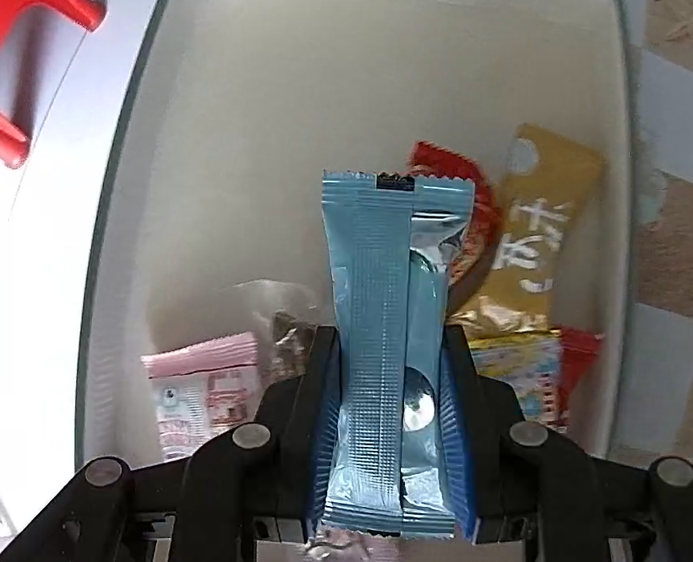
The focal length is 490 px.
Operator: The spot at column 131, row 543 is how far from the camera?
Robot: 69 millimeters, roughly.
Operator: Find the depth of the spot at column 255, row 171.
Robot: Its depth is about 210 millimeters.
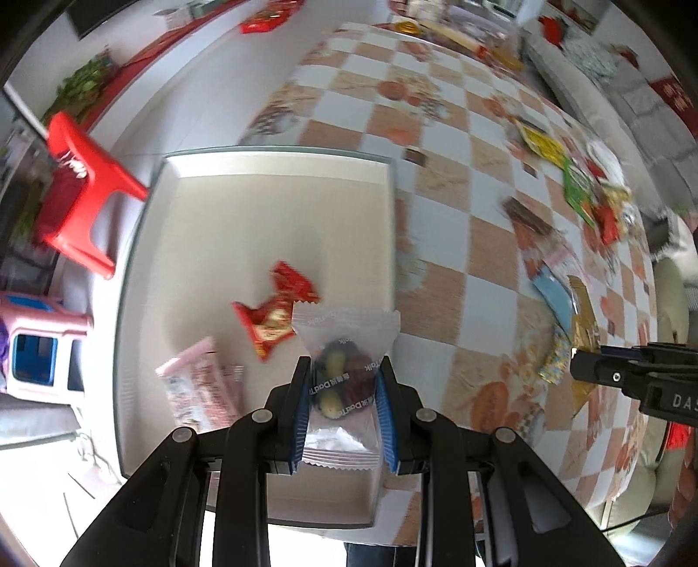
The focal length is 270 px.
Operator: The spot at column 514, row 252 is how far from the camera?
Robot: 239 millimeters, roughly.
Operator: Find the depth of the spot at column 417, row 134.
Robot: Its depth is about 263 millimeters.
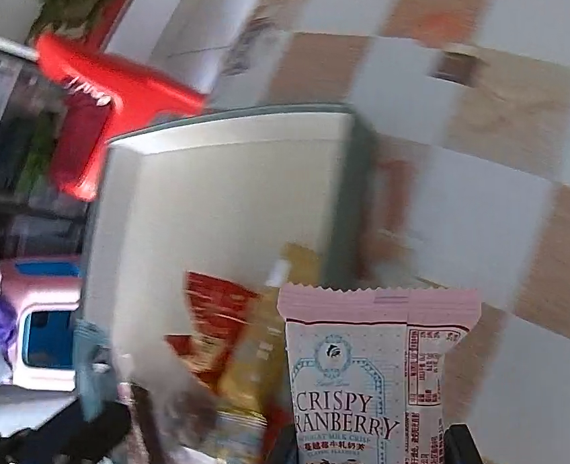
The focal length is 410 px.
Operator: The spot at column 165, row 56 is how far from the camera?
Robot: 1469 millimeters, roughly.
Operator: Find the depth of the spot at column 109, row 116.
Robot: Its depth is about 990 millimeters.
